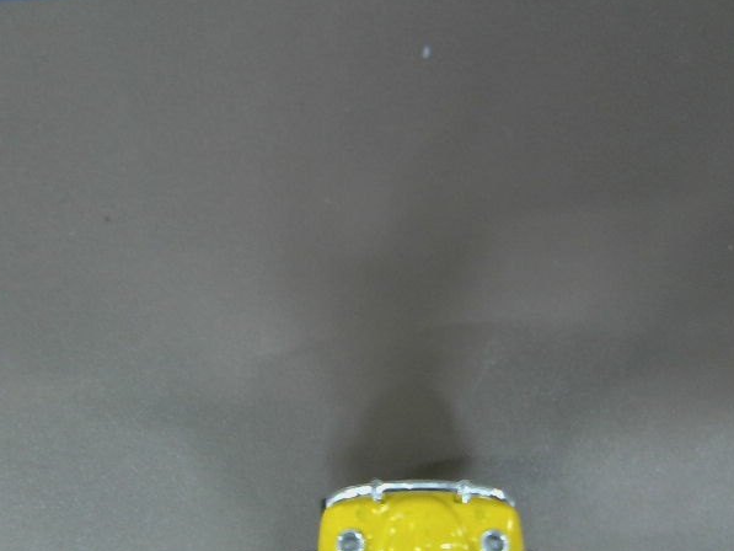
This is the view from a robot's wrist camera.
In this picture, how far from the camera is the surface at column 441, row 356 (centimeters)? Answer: 15.0 cm.
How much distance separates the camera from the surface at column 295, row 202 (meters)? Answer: 0.133 m.
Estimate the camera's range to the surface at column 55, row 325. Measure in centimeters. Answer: 13.9 cm.
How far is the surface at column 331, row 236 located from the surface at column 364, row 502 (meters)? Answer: 0.061 m.
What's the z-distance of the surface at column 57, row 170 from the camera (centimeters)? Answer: 12.7 cm.
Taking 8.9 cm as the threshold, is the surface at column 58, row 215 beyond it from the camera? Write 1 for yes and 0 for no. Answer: 1
